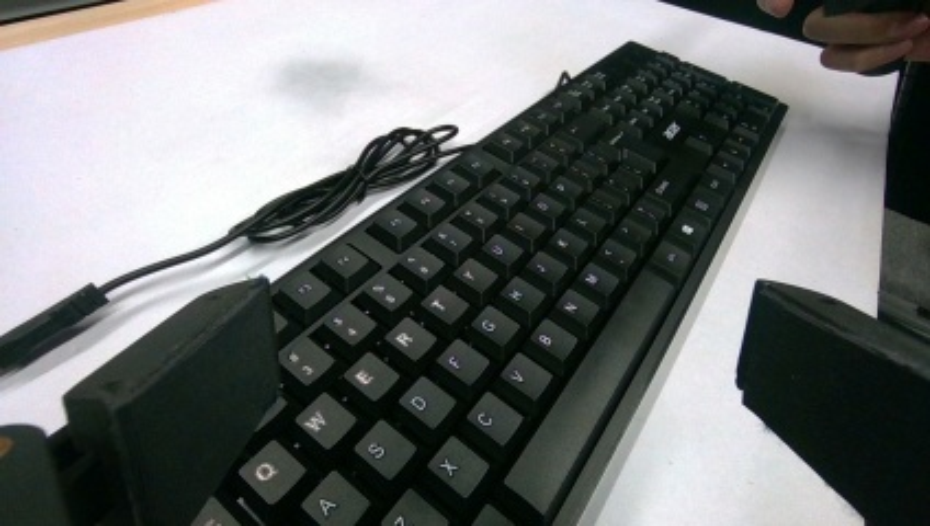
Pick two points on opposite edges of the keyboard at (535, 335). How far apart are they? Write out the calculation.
Real size ≈ 13.0 cm
Edges: (341, 237), (644, 391)
Size in the image = √((644 − 341)² + (391 − 237)²) = 340 px
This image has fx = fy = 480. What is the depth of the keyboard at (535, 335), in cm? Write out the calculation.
Distance = focal length × real size ÷ size in the image = 480 × 13.0 ÷ 340 = 18.4 cm
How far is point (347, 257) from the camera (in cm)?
18.2
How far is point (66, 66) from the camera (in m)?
0.293
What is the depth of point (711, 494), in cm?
15.9
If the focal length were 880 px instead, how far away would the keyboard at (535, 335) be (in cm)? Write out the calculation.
Distance = focal length × real size ÷ size in the image = 880 × 13.0 ÷ 340 = 33.6 cm
